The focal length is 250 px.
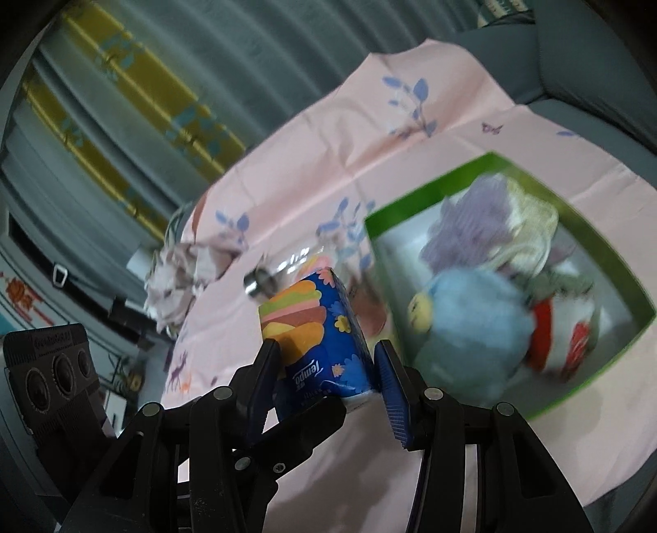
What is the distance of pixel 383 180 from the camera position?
0.473 m

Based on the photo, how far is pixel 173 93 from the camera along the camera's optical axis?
0.707 meters

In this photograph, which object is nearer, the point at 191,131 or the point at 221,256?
the point at 221,256

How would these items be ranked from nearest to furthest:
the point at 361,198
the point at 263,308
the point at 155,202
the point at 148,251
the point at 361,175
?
the point at 263,308, the point at 361,198, the point at 361,175, the point at 155,202, the point at 148,251

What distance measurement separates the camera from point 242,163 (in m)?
0.634

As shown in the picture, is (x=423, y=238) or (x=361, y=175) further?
(x=361, y=175)

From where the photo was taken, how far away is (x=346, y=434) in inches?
8.91

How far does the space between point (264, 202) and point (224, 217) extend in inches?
5.28

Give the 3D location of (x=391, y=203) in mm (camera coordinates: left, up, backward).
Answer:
(-79, 93, -292)

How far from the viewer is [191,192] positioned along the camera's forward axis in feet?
3.337

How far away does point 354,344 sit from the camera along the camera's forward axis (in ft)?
0.364

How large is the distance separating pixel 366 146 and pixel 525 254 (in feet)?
1.616

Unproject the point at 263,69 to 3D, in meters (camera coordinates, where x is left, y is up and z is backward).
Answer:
(0.247, 0.826, -0.715)

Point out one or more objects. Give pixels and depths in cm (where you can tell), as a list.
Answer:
- tissue pack (325, 340): 11.2 cm
- green box (632, 287)

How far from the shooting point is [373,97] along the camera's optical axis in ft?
1.561

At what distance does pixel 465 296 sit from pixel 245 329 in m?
0.400

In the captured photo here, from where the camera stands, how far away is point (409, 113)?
1.499ft

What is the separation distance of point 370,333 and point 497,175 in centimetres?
26.4
